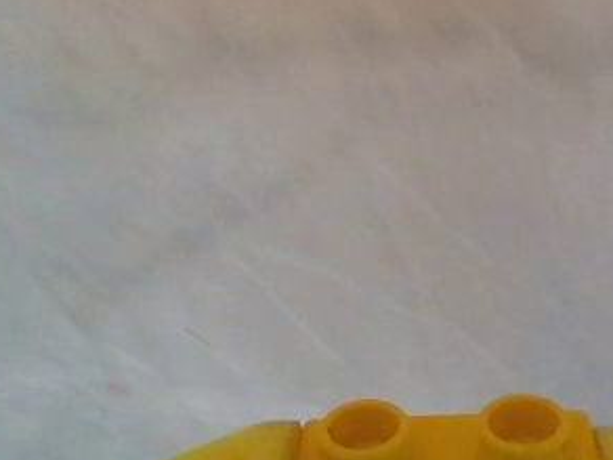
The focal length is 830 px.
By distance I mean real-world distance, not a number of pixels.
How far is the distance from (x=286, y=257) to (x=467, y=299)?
39mm

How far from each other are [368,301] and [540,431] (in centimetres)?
9.6

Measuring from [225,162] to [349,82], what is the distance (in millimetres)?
31

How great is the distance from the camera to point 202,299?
0.609 feet

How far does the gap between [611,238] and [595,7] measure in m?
0.047

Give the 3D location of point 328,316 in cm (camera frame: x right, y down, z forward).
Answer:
(0.5, 1.8, 18.1)

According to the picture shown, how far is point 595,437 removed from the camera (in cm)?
8.3

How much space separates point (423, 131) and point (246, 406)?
0.075 metres

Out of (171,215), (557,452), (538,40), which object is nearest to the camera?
(557,452)

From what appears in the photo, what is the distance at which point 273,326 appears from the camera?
0.184 m

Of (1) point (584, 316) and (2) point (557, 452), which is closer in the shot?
(2) point (557, 452)

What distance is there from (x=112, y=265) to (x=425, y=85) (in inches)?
3.08

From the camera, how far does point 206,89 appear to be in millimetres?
170

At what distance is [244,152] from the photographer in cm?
17.3

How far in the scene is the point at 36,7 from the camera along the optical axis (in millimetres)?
172

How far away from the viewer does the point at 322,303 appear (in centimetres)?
18.0

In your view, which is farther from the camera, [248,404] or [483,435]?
[248,404]

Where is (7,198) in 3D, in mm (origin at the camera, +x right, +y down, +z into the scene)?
(-63, -7, 187)

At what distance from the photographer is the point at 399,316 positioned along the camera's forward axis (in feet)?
0.583

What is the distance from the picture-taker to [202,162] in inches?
6.90

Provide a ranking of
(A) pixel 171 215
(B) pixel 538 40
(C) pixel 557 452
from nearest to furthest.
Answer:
(C) pixel 557 452
(B) pixel 538 40
(A) pixel 171 215

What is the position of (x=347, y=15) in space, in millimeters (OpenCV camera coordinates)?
(8, -42, 160)

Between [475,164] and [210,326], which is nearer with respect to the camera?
[475,164]
